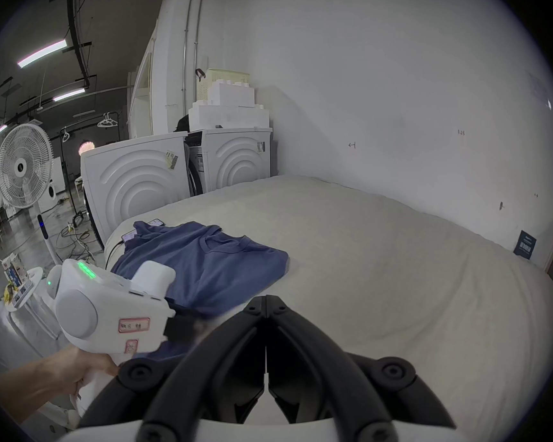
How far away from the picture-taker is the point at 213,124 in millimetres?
960

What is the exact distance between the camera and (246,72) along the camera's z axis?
134.6 centimetres

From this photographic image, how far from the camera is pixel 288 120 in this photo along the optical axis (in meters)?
1.265

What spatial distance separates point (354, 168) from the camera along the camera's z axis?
104.8cm

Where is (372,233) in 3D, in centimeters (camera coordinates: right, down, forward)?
(30.4, 3.9, 52.6)

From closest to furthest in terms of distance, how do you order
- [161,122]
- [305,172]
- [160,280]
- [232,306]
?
[160,280], [232,306], [305,172], [161,122]

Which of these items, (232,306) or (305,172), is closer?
(232,306)

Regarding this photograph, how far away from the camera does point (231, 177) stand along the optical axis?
1137 millimetres

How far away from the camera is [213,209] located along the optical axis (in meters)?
0.689

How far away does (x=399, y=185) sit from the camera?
2.888 ft

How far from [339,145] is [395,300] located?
1.019 meters

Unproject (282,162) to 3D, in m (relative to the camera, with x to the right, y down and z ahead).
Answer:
(0.050, -0.481, 1.445)

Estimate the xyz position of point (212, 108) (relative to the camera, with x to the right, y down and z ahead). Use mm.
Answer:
(-374, -681, 923)

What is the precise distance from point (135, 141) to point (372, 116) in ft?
4.128

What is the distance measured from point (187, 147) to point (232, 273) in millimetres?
862

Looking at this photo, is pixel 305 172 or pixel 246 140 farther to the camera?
pixel 305 172

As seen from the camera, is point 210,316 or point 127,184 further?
point 127,184

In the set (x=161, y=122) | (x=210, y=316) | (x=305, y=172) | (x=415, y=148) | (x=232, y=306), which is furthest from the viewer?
(x=161, y=122)

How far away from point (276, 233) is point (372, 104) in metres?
0.952

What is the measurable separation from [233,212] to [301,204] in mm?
270

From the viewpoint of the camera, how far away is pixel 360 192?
0.926 meters

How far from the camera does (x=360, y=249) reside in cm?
45.1

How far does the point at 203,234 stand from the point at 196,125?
30.68 inches
